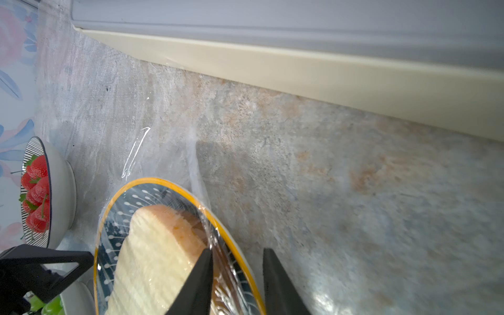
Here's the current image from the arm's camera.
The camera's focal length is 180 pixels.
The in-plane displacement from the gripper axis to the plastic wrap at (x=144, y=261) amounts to 7 cm left and 3 cm down.
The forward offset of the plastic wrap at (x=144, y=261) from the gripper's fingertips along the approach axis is 2 cm.
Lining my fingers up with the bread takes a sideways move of 5 cm left.
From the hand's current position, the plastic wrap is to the left.
